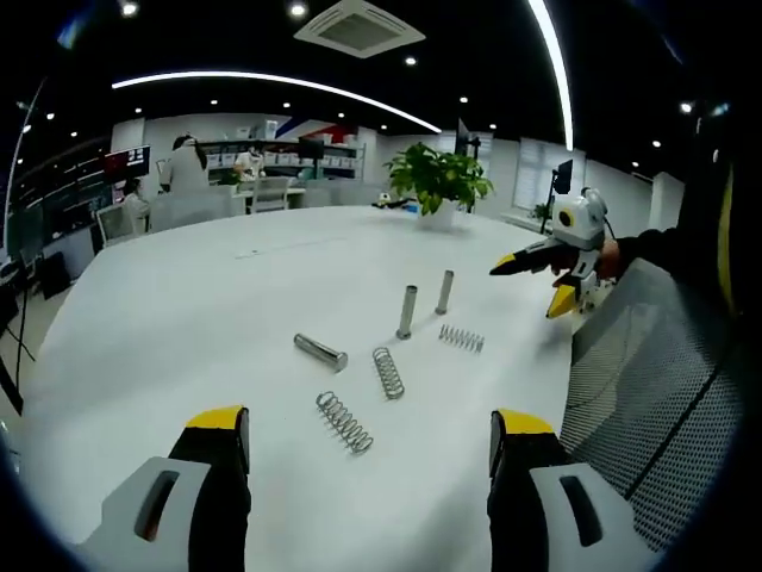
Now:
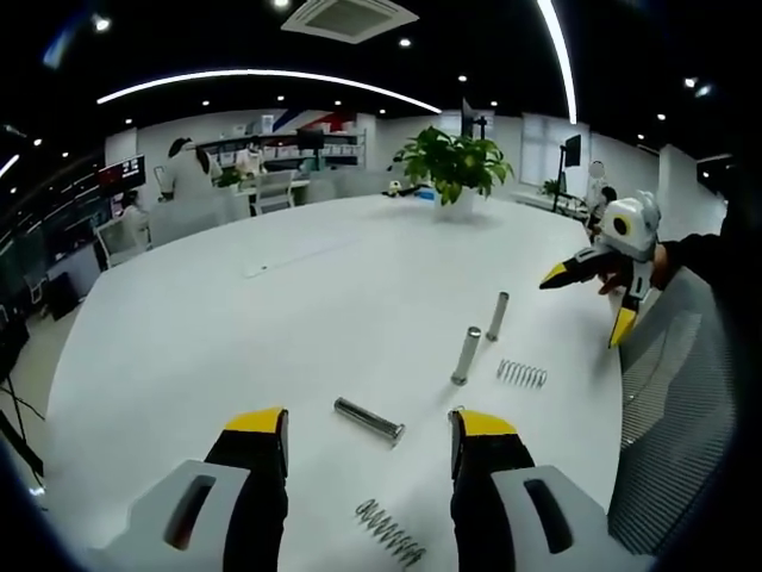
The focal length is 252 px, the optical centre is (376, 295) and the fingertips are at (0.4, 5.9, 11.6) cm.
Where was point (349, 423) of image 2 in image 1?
[304, 354]
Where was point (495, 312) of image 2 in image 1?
[442, 288]
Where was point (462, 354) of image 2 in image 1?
[403, 310]
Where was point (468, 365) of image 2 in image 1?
[409, 320]
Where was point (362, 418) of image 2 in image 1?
[314, 349]
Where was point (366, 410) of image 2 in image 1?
[317, 343]
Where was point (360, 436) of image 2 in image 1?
[311, 363]
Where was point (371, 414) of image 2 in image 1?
[322, 346]
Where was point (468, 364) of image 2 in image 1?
[409, 319]
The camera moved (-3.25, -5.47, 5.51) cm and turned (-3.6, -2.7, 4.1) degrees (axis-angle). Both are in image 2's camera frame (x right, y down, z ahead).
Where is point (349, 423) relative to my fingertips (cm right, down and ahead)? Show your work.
Same point in image 1: (304, 354)
Lens distortion: too large to triangulate
Depth ≈ 18.0 cm
Right of the camera ≈ -2.1 cm
Down from the camera ≈ 10.1 cm
From the fingertips = (right, down, depth) − fingertips = (-2.1, 10.1, 18.0) − (0.4, 5.9, 11.6) = (-2.5, 4.2, 6.4) cm
Would the fingertips close on that exact spot? no
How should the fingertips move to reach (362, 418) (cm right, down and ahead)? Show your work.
Same point in image 1: (314, 349)
Lens distortion: too large to triangulate
Depth ≈ 17.6 cm
Right of the camera ≈ -1.0 cm
Down from the camera ≈ 9.4 cm
From the fingertips = (right, down, depth) − fingertips = (-1.0, 9.4, 17.6) − (0.4, 5.9, 11.6) = (-1.4, 3.5, 6.0) cm
Would the fingertips close on that exact spot? no
